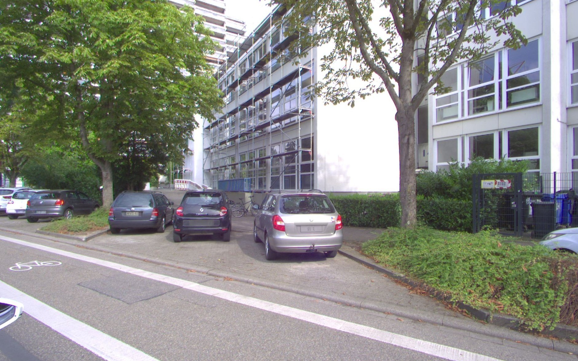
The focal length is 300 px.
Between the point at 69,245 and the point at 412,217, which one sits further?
the point at 69,245

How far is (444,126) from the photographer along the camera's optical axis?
666 inches

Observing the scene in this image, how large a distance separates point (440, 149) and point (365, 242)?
11.6m

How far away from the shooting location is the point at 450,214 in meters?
9.93

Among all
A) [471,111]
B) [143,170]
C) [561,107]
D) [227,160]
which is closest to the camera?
[561,107]

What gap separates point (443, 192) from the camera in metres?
11.0

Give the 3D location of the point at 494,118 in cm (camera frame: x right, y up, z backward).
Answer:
(999, 291, -1468)

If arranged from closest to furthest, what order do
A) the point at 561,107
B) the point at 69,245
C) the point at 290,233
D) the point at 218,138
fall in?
1. the point at 290,233
2. the point at 69,245
3. the point at 561,107
4. the point at 218,138

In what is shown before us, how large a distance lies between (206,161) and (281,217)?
26210 mm

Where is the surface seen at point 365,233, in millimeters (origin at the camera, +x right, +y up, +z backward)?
(2641, -1776, -10421)

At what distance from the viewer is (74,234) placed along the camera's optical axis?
9.82m

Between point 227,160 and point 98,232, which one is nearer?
point 98,232

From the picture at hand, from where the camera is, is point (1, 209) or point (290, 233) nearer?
point (290, 233)

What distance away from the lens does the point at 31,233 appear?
10.5 meters

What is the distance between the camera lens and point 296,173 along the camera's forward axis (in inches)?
676

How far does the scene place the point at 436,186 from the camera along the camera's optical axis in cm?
1092

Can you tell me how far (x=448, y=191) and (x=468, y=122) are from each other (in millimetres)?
7034

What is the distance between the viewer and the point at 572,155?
1349 cm

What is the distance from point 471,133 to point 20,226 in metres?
20.9

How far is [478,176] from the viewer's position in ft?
33.4

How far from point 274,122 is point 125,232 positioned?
10753 millimetres

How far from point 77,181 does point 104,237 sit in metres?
19.5

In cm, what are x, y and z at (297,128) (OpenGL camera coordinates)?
(44, 250, -1524)
